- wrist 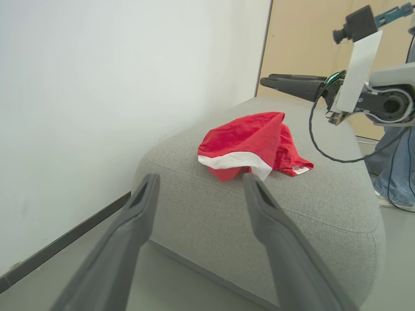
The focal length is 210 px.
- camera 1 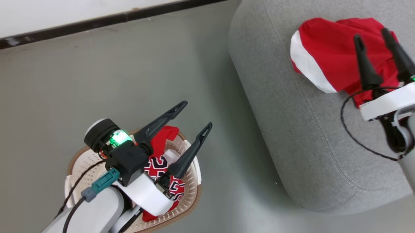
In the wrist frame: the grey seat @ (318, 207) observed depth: 14.9 inches
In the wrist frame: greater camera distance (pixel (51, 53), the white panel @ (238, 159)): Pixel (51, 53)
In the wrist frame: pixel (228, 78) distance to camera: 58.0 inches
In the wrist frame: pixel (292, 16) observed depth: 60.8 inches
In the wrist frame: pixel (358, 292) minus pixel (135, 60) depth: -15.3 inches
